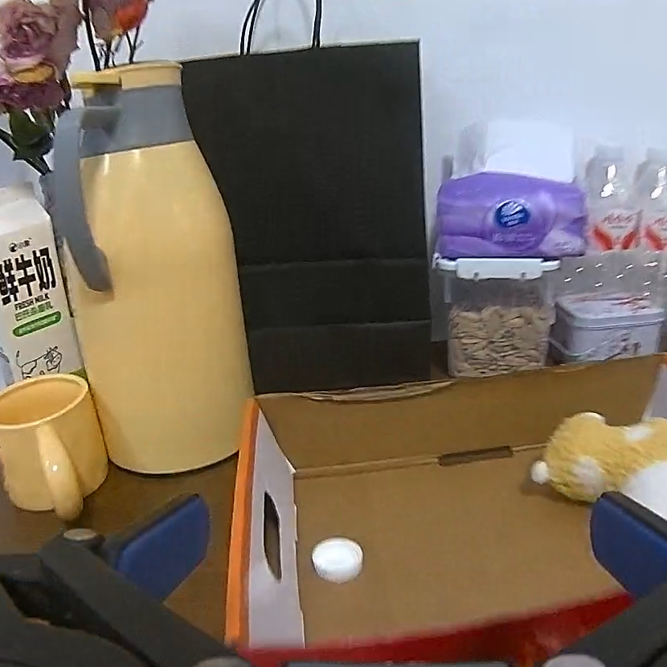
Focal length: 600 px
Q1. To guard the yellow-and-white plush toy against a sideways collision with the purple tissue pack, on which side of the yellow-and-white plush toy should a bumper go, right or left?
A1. Left.

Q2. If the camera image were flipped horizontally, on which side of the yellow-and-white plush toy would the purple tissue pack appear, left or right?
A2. Right.

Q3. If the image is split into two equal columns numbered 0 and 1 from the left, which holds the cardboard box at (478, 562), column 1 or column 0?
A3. Column 1.

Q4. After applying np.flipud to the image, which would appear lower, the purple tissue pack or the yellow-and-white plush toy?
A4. The purple tissue pack.

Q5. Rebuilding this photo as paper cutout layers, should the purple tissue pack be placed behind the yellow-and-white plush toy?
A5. Yes.

